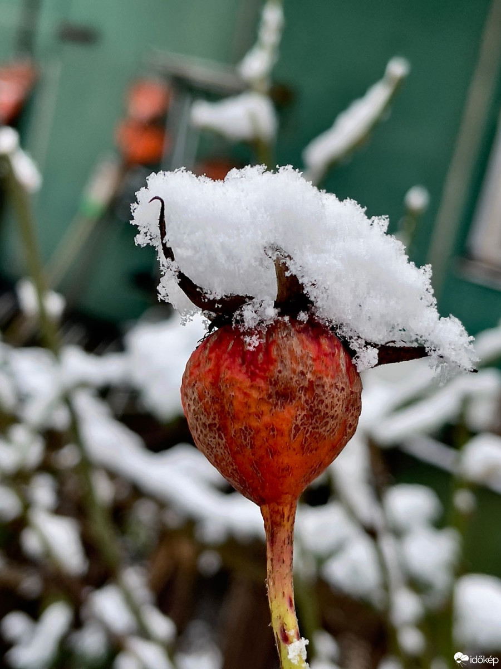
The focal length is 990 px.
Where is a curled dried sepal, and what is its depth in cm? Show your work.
Position in the image: (191, 286)
Opposite edges: (150, 200), (228, 315)
Apparent size = √((228 - 150)² + (315 - 200)²) = 139 px
Physical size ≈ 1.4 cm
Depth = focal length × physical size / apparent size = 990 × 1.4 / 139 = 10.0 cm
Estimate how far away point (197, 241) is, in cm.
9.7
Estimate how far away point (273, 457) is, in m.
0.094
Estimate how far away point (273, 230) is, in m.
0.096
